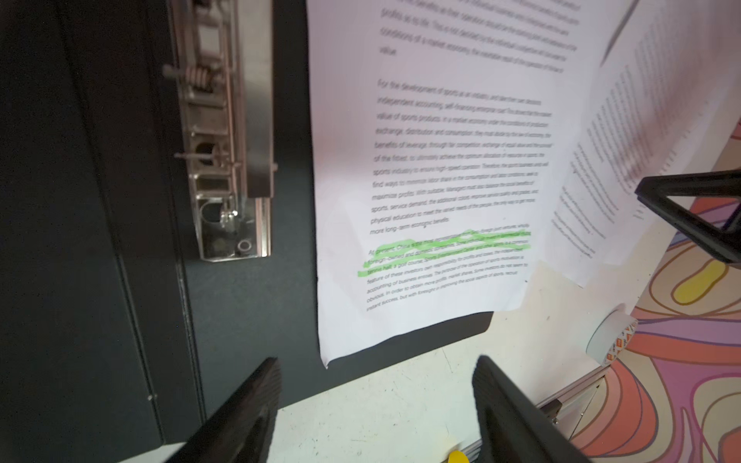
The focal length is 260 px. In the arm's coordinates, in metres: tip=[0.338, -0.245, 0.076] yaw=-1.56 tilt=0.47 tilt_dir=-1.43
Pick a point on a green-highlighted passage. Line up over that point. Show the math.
Green-highlighted passage: pixel (449, 248)
Spot straight below the gripper: (319, 284)
Gap right in the image: about 0.095 m
Gap up in the image: about -0.001 m
Image right, in the arm's axes = (cos(yaw), sin(yaw)) = (cos(-1.56), sin(-1.56)) = (0.011, -1.000)
Image up, in the arm's axes = (-sin(yaw), cos(yaw)) = (1.000, 0.011)
Move = gap right * image right + gap up * image up = 0.095 * (0.011, -1.000) + (-0.001) * (1.000, 0.011) = (0.000, -0.095) m
Goal = tip + move = (0.338, -0.245) + (0.000, -0.095) = (0.338, -0.340) m
Distance to move = sqrt(0.000^2 + (-0.095)^2) = 0.095 m
Lined up already (within 0.02 m)? 0.095 >= 0.02, so no
